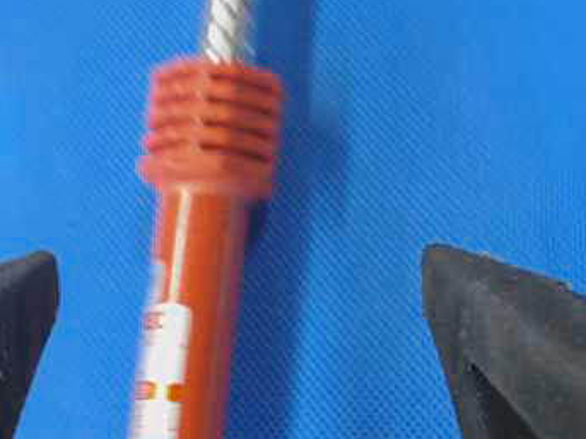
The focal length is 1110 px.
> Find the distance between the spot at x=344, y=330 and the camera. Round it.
It's 19 cm away.
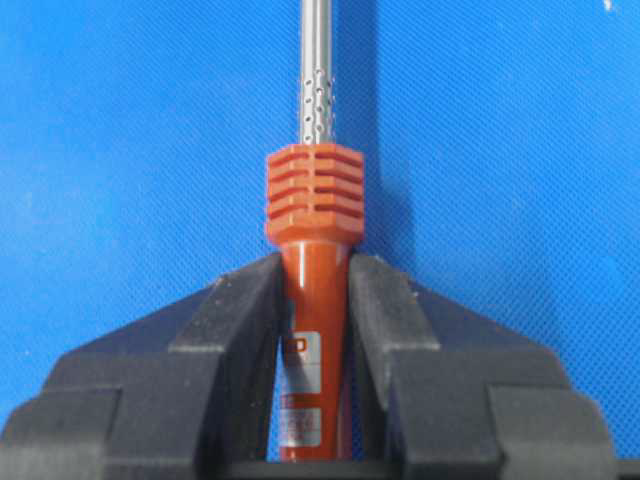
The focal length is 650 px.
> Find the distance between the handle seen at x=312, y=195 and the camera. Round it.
It's 14 cm away.
